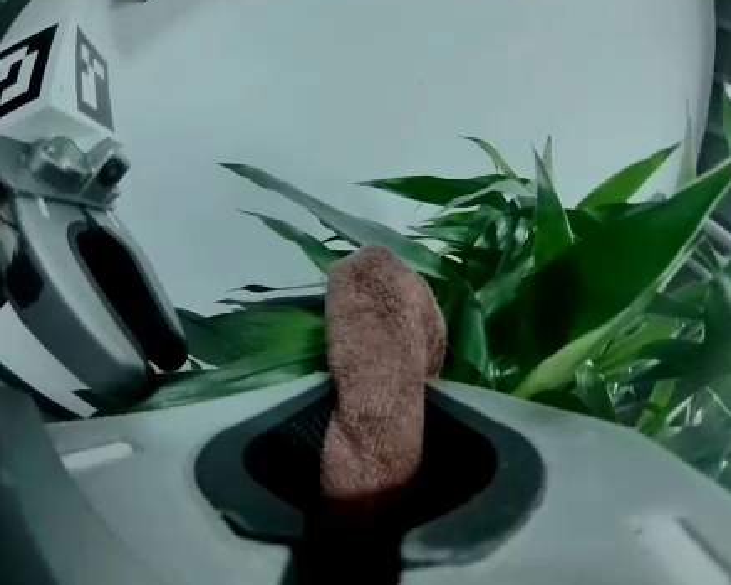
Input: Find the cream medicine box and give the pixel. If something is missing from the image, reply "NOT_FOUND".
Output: NOT_FOUND
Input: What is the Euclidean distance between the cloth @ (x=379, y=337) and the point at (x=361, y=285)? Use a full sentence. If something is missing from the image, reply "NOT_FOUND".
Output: As the crow flies, the cloth @ (x=379, y=337) to the point at (x=361, y=285) is 0.022 meters.
